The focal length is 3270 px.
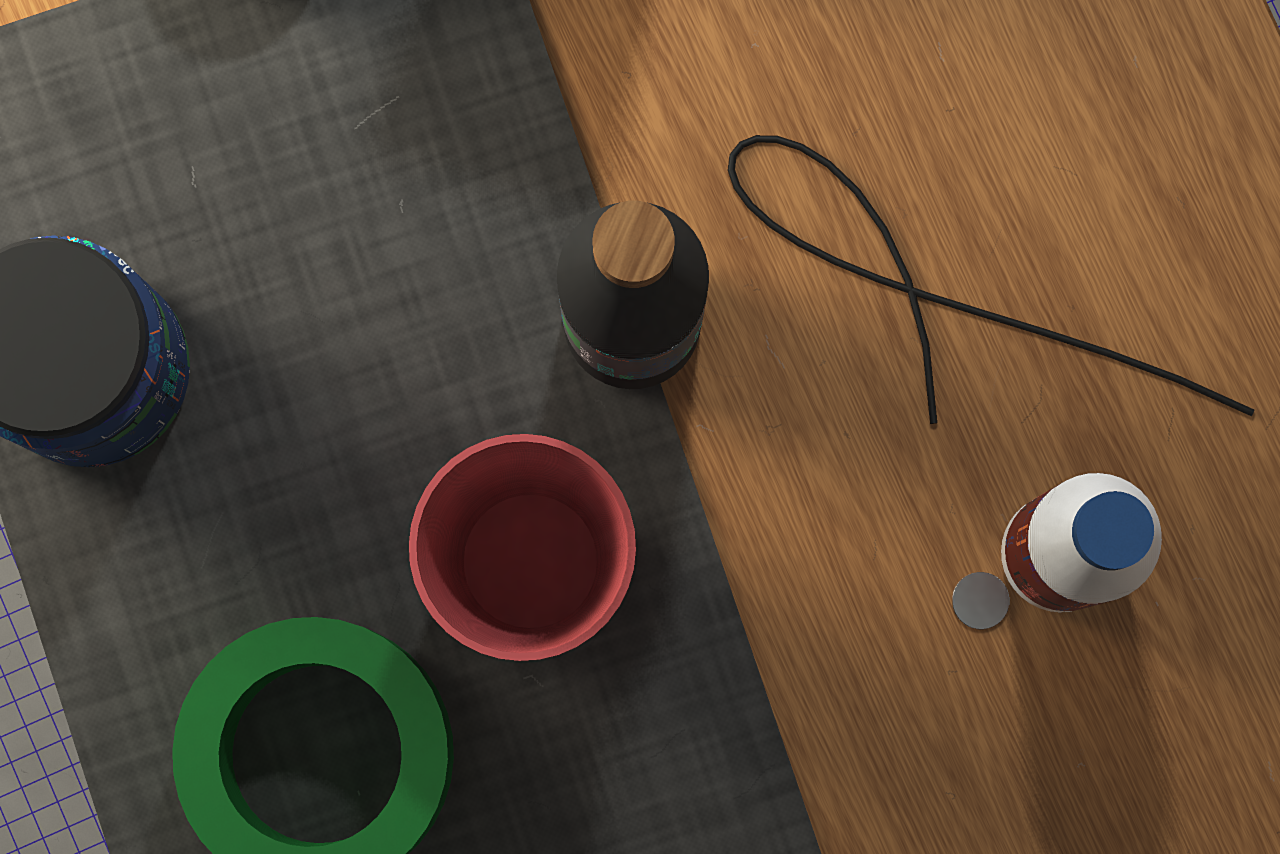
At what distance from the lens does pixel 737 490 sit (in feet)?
4.651

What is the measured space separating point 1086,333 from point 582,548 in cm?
23.9

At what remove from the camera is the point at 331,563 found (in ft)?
4.630

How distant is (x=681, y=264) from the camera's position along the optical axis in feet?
4.110

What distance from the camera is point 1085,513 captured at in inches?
49.53

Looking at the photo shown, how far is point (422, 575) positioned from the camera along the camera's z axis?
1.304 m

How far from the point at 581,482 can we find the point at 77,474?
23.1cm

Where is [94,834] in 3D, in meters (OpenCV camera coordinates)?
(-0.377, 0.281, 2.254)

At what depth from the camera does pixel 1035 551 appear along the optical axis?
4.280 feet

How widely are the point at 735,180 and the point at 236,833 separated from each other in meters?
0.354

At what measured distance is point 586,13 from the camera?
4.715ft

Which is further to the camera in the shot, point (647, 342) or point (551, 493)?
point (551, 493)

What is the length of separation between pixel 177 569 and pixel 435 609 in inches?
6.46

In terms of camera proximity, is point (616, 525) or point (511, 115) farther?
point (511, 115)

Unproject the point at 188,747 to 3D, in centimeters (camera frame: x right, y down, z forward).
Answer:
(-18.7, 13.3, 135.6)

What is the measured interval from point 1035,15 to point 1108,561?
0.295m

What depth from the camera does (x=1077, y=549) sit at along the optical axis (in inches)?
49.87

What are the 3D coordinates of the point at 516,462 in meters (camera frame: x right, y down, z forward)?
(-0.051, 0.015, 1.343)

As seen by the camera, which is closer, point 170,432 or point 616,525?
point 616,525

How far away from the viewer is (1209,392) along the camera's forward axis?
4.656ft

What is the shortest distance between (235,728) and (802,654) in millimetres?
246
